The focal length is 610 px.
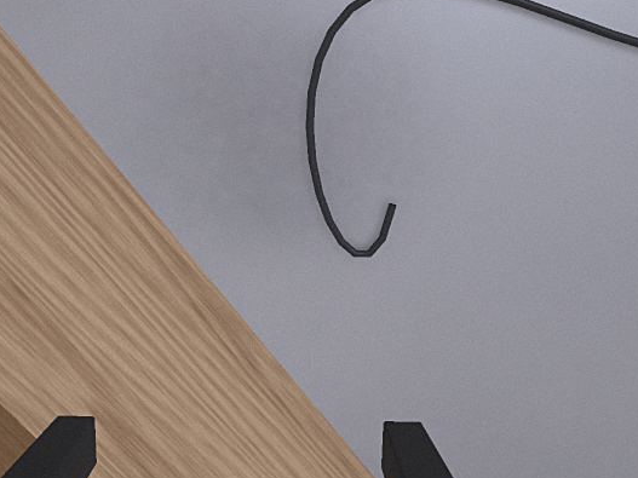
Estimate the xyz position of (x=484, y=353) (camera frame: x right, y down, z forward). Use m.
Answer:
(0.083, 0.058, 0.312)

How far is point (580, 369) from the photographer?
0.317 meters

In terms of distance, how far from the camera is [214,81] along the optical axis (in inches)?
10.53

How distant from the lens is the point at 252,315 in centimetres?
30.1

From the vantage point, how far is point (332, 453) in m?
0.326

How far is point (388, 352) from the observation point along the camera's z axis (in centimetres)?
31.0

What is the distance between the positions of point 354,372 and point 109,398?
12.8 centimetres

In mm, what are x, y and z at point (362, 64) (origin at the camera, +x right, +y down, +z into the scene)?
(19, -76, 268)

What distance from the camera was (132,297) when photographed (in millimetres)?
296

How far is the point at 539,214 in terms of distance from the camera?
0.292 m

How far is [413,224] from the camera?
11.44 inches

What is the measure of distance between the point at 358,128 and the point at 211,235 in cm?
8.5

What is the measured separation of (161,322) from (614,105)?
0.761 ft

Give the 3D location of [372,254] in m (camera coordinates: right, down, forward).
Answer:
(0.025, 0.007, 0.291)

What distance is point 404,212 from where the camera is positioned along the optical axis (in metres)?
0.289
